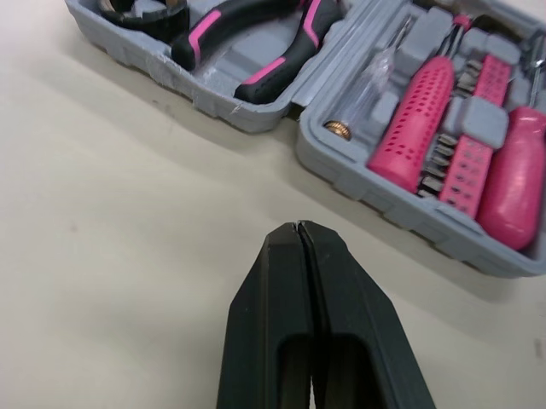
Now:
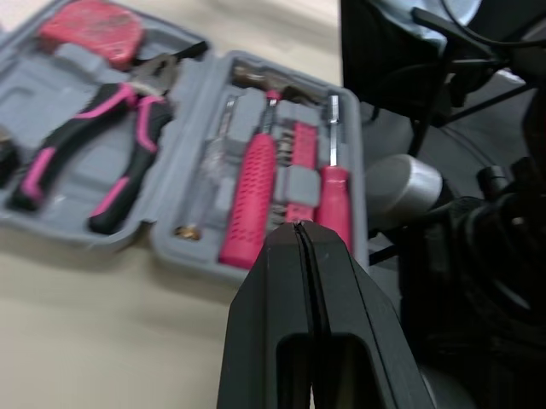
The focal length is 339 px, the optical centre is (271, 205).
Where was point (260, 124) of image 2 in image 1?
[441, 47]
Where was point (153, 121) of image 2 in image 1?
[322, 16]
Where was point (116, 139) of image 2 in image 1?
[278, 29]
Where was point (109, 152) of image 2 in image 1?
[271, 35]
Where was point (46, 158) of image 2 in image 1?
[214, 19]
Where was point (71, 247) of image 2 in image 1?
[214, 115]
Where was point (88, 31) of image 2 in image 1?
out of view
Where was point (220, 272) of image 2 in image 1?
[367, 177]
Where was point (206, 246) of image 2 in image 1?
[356, 148]
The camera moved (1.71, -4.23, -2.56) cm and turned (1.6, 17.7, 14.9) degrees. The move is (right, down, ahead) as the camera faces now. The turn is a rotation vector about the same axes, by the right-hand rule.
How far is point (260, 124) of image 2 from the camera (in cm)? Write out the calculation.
In image 1: (441, 47)
Lens distortion: small
With the camera's turn undone = (441, 47) rotated by (-1.6, -17.7, -14.9) degrees = (285, 48)
Disparity in y = 48 − 124 = -76 px
Pixels from centre = 48 − 205 = -157 px
Depth = (focal length × move down − pixels from centre × move ahead) ÷ disparity = (339 × (-4.23) − (-157) × (-2.56)) ÷ (-76) = (-1433.97 − 401.92) ÷ (-76) = -1835.89 ÷ (-76) = 24.2 cm
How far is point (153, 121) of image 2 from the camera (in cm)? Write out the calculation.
In image 1: (322, 16)
Lens distortion: small
With the camera's turn undone = (322, 16) rotated by (-1.6, -17.7, -14.9) degrees = (168, 31)
Disparity in y = 31 − 121 = -90 px
Pixels from centre = 31 − 205 = -174 px
Depth = (focal length × move down − pixels from centre × move ahead) ÷ disparity = (339 × (-4.23) − (-174) × (-2.56)) ÷ (-90) = (-1433.97 − 445.44) ÷ (-90) = -1879.41 ÷ (-90) = 20.9 cm
